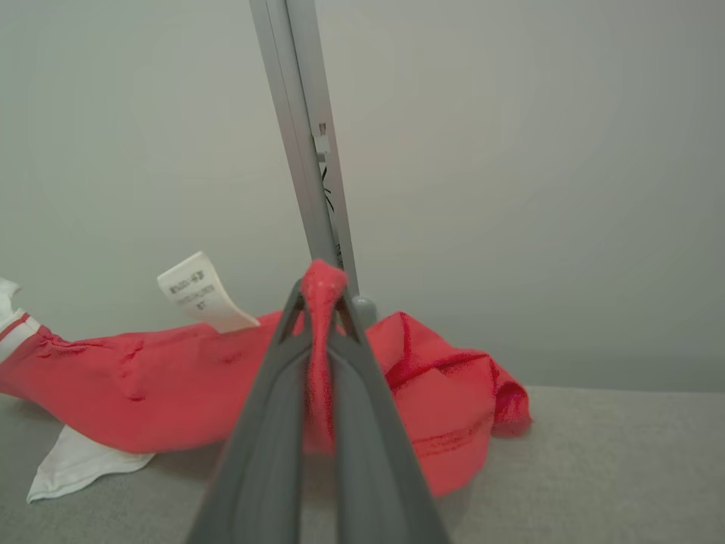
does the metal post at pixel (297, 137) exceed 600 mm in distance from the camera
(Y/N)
N.
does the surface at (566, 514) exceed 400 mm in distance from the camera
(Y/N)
N.
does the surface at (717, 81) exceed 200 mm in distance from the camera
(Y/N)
Y.
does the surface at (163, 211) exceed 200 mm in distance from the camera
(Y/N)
Y.
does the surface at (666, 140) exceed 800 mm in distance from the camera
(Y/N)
N.
